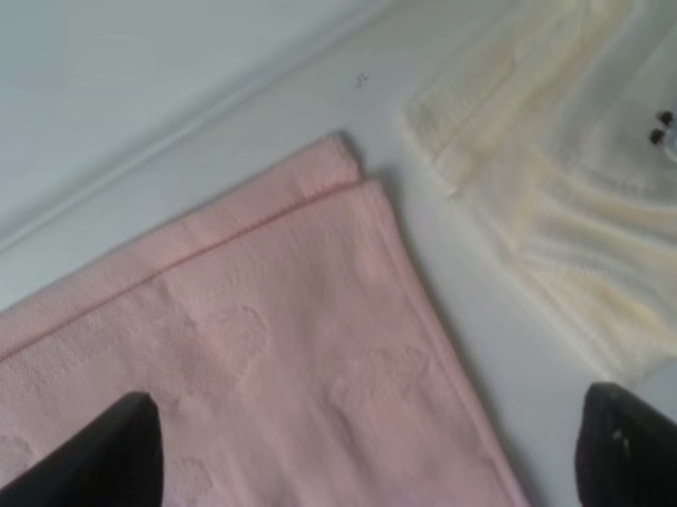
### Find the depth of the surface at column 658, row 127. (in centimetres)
~22 cm

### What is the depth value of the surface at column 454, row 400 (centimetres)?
~24 cm

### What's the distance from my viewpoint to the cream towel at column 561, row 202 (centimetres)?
~22 cm

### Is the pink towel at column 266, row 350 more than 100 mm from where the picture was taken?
yes

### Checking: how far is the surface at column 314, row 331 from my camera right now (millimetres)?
~220 mm

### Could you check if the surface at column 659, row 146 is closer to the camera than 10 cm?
no

